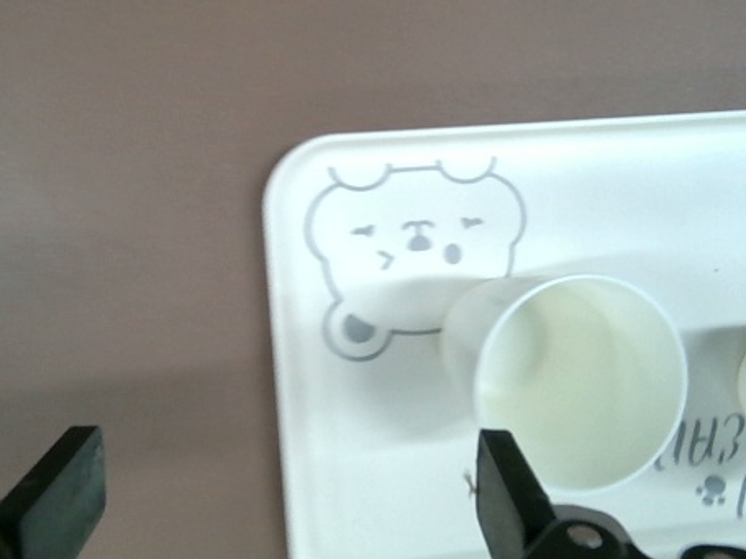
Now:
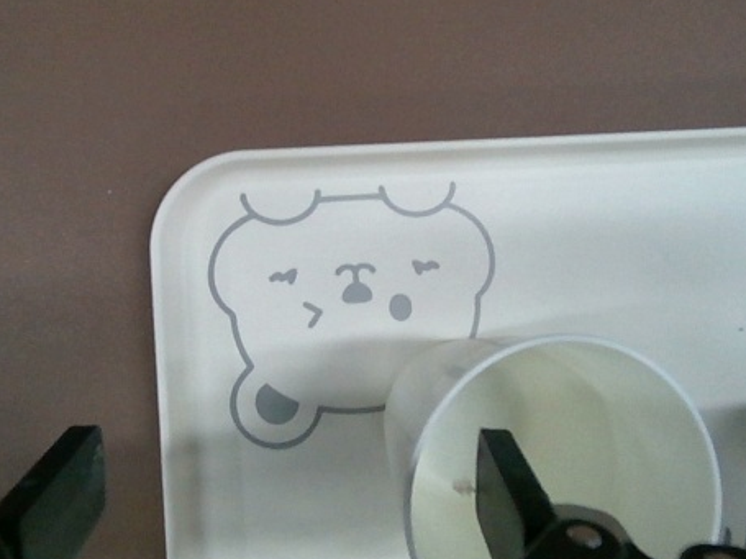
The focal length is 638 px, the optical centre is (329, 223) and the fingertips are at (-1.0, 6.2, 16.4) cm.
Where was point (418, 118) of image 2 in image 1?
[468, 105]
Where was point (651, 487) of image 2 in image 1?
[642, 389]
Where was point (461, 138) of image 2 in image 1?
[501, 120]
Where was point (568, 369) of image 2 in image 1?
[582, 299]
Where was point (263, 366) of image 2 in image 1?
[348, 299]
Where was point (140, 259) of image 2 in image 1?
[254, 219]
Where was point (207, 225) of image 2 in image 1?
[303, 192]
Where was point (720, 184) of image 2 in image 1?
[705, 156]
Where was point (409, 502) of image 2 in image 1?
[467, 401]
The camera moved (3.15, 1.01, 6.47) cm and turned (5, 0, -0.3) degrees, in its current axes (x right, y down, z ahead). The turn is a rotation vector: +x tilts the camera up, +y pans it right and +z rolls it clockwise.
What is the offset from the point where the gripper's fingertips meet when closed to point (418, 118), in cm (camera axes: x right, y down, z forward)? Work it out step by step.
Same point in image 1: (468, 105)
Lens distortion: small
With the camera's turn undone = (468, 105) rotated by (-5, 0, 0.3) degrees = (467, 163)
Disparity in x = 467 - 418 = 49 px
Pixels from centre = 467 - 329 = 138 px
Depth = (focal length · move right - pixels from centre · move ahead) / disparity = (638 · 3.15 - 138 · 6.47) / 49 = (2009.7 - 892.86) / 49 = 1116.84 / 49 = 22.8 cm
Right of the camera = (x - centre x) · depth / focal length = (418 - 329) · 22.8 / 638 = 3.2 cm
Down from the camera = (y - centre y) · depth / focal length = (118 - 223) · 22.8 / 638 = -3.8 cm
Offset = (right, down, depth) - fingertips = (3.2, -3.8, 22.8) - (-1.0, 6.2, 16.4) = (4.2, -10.0, 6.4) cm
Between the fingers? no
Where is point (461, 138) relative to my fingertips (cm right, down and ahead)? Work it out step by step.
Same point in image 1: (501, 120)
Lens distortion: small
With the camera's turn undone = (501, 120) rotated by (-5, 0, 0.3) degrees = (500, 177)
Disparity in x = 500 - 461 = 39 px
Pixels from centre = 500 - 329 = 171 px
Depth = (focal length · move right - pixels from centre · move ahead) / disparity = (638 · 3.15 - 171 · 6.47) / 39 = (2009.7 - 1106.37) / 39 = 903.33 / 39 = 23.2 cm
Right of the camera = (x - centre x) · depth / focal length = (461 - 329) · 23.2 / 638 = 4.8 cm
Down from the camera = (y - centre y) · depth / focal length = (138 - 223) · 23.2 / 638 = -3.1 cm
Offset = (right, down, depth) - fingertips = (4.8, -3.1, 23.2) - (-1.0, 6.2, 16.4) = (5.8, -9.3, 6.8) cm
Between the fingers? no
